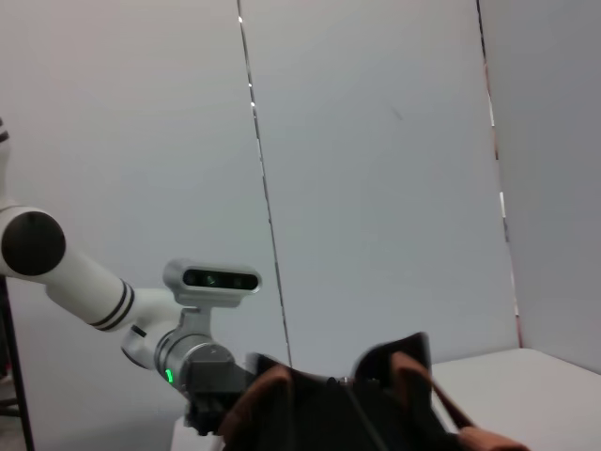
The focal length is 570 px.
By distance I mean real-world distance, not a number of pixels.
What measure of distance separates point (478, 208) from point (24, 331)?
74.2 centimetres

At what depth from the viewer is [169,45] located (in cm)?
86.9

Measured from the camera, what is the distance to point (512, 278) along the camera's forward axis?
98.1 centimetres

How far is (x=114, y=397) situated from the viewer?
87.2 cm

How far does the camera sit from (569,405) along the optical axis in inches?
29.57

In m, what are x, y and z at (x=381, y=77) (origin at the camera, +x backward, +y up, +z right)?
(-0.934, 0.245, 0.123)

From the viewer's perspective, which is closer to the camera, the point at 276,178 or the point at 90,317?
the point at 90,317

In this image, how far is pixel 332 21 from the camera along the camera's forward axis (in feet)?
3.012

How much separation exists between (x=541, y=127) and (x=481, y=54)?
0.191 meters

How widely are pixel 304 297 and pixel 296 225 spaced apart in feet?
0.389

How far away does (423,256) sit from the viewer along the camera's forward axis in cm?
95.7

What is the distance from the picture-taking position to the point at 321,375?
930 mm

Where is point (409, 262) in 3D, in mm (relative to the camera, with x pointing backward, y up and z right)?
(-953, -60, 173)

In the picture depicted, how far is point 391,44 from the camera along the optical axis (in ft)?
3.073

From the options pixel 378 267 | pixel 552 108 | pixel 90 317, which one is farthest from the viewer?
pixel 378 267

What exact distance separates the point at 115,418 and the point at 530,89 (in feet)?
2.619

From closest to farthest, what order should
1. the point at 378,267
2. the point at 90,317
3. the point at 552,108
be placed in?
the point at 90,317, the point at 552,108, the point at 378,267

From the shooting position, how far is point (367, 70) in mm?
930

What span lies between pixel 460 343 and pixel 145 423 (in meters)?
0.530

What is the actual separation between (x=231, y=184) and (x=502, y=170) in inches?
17.84

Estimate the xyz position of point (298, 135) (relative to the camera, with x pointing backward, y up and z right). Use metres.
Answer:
(-0.910, 0.146, -0.014)

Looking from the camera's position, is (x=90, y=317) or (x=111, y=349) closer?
(x=90, y=317)
